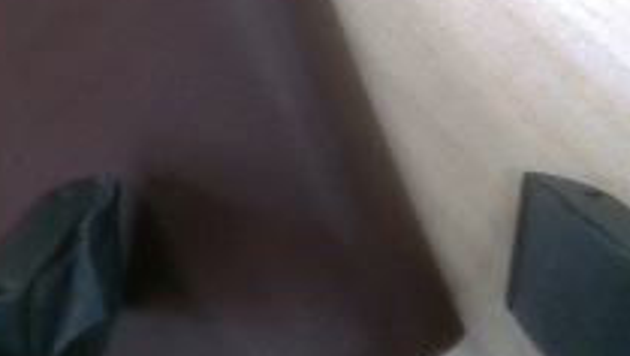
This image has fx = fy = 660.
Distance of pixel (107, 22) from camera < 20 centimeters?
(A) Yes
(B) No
A
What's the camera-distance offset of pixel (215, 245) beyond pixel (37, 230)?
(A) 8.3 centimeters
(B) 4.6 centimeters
B
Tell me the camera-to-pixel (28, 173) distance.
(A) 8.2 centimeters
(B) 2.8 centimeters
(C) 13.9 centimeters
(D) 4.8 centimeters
C
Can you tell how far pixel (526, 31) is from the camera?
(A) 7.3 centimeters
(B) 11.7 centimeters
B
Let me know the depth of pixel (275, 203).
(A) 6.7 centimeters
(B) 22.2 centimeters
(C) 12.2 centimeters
C
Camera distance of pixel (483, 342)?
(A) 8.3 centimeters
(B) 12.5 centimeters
B
